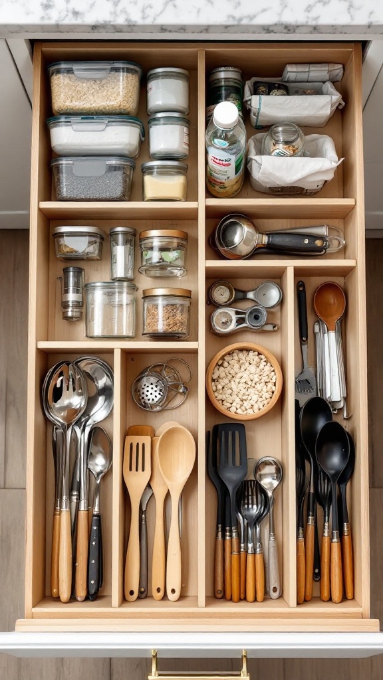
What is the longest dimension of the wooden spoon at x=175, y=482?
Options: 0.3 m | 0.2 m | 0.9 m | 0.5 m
0.3 m
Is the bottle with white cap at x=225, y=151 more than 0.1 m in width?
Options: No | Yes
No
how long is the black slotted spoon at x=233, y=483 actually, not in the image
0.3 m
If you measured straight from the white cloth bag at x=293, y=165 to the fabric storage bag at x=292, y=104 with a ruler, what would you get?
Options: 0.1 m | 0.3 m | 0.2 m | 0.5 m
0.1 m
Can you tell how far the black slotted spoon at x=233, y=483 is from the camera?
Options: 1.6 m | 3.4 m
1.6 m
